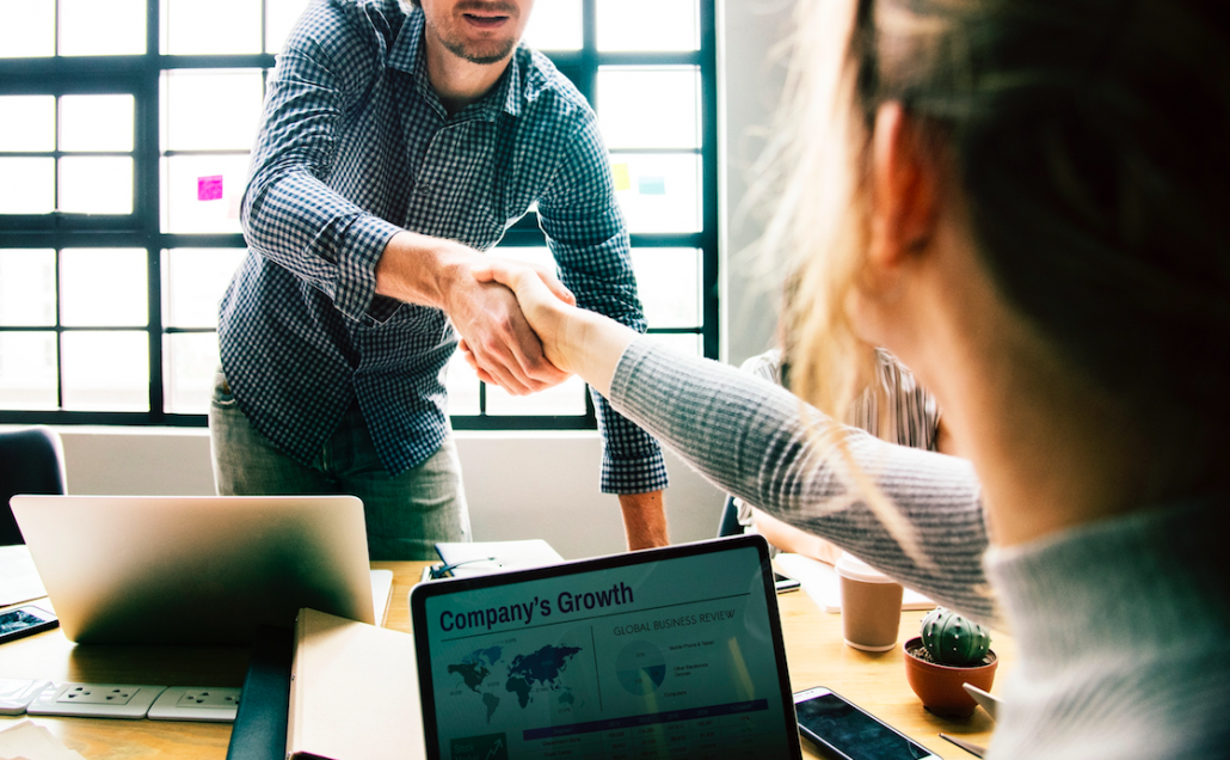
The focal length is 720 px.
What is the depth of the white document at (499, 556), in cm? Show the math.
Edges: (442, 560), (561, 556)
True size ≈ 20.4 cm
Apparent size = √((561 - 442)² + (560 - 556)²) = 119 px
Distance = focal length · true size / apparent size = 720 · 20.4 / 119 = 123.4 cm
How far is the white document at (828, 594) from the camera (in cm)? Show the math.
Edges: (773, 559), (931, 608)
True size ≈ 27.1 cm
Apparent size = √((931 - 773)² + (608 - 559)²) = 165 px
Distance = focal length · true size / apparent size = 720 · 27.1 / 165 = 118.3 cm
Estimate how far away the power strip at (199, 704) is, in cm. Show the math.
Edges: (152, 704), (238, 706)
True size ≈ 9.7 cm
Apparent size = √((238 - 152)² + (706 - 704)²) = 86 px
Distance = focal length · true size / apparent size = 720 · 9.7 / 86 = 81.2 cm
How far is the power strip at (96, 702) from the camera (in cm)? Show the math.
Edges: (34, 698), (153, 702)
True size ≈ 13.5 cm
Apparent size = √((153 - 34)² + (702 - 698)²) = 119 px
Distance = focal length · true size / apparent size = 720 · 13.5 / 119 = 81.7 cm
